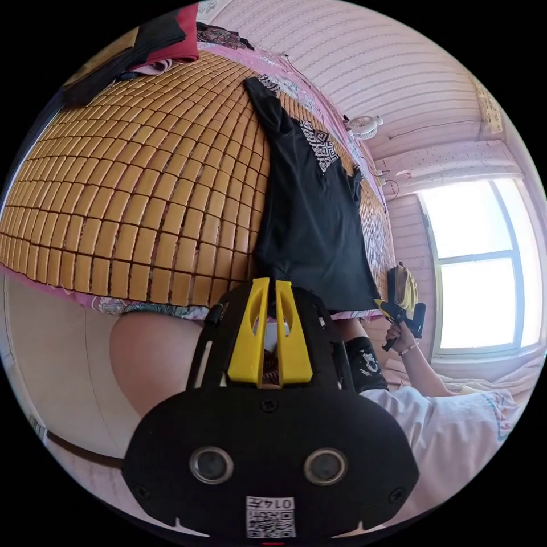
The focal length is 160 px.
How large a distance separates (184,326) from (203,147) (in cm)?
28.3

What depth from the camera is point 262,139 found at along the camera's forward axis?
28.4cm

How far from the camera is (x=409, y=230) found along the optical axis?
4.498ft

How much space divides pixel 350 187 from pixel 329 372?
74.8cm

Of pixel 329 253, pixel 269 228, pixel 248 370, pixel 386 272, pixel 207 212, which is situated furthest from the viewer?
pixel 386 272

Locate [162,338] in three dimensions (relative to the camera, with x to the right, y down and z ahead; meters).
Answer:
(-0.144, 0.075, 0.164)

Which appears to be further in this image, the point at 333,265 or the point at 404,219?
the point at 404,219

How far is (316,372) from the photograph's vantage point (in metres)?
0.06

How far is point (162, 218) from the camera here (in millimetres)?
159

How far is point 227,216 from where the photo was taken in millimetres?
220

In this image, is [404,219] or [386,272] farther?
[404,219]

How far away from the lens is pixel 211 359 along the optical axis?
0.211ft

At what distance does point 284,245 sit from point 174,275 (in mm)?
185

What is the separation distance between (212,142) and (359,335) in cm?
69.4

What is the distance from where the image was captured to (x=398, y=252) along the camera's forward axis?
1461 mm

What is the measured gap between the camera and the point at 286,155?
0.32 meters

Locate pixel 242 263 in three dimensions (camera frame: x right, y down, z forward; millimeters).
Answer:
(-49, -23, 233)

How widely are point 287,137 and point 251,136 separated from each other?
12.7cm

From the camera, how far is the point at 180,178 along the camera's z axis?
0.17 meters

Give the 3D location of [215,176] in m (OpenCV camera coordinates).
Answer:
(-0.095, -0.160, 0.208)

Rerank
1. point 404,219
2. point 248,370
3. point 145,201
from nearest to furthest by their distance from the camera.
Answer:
point 248,370 < point 145,201 < point 404,219

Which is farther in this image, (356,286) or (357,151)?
(357,151)

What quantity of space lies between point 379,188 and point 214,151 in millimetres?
1548
